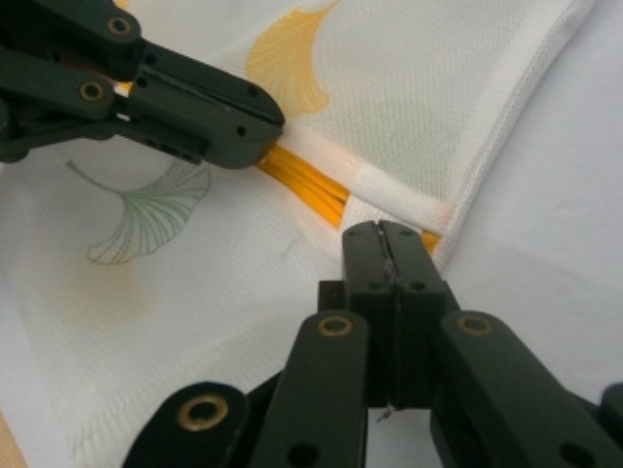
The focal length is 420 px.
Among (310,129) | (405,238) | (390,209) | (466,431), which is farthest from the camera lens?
(310,129)

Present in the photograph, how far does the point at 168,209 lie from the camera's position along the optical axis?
15.4cm

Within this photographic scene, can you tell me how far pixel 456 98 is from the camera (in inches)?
4.53

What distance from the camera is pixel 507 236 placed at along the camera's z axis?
0.323 feet

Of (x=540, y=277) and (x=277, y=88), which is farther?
(x=277, y=88)

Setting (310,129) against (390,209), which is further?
(310,129)

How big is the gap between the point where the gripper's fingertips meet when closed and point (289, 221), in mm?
32

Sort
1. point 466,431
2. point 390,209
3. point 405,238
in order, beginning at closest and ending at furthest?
point 466,431 → point 405,238 → point 390,209

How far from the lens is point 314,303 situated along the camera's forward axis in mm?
105

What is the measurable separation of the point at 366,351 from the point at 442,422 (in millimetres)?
19

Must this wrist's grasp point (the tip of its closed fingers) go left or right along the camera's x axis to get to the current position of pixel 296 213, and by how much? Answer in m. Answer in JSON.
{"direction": "left", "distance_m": 0.021}

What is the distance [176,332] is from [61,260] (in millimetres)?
71

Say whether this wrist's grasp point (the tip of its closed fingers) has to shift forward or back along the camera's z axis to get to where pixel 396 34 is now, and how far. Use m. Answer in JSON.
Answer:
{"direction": "forward", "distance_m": 0.021}

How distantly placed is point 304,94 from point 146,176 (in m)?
0.069

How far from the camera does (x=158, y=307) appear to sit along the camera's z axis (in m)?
0.146

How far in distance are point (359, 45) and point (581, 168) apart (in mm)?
79

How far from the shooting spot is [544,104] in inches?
4.09

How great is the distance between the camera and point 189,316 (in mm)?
138

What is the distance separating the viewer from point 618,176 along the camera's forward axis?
91mm

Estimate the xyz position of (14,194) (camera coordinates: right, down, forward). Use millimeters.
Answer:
(-136, -18, 203)

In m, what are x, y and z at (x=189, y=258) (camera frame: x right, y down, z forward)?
(-0.040, 0.008, 0.144)

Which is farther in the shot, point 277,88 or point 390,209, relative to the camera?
point 277,88

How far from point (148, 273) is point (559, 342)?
0.127 meters

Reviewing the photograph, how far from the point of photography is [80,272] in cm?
16.9

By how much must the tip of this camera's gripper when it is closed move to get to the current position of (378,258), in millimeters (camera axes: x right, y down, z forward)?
(-4, -2, -31)

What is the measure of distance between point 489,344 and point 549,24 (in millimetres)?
97

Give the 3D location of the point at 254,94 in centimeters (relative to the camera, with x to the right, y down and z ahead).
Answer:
(-1.6, -3.9, 11.9)
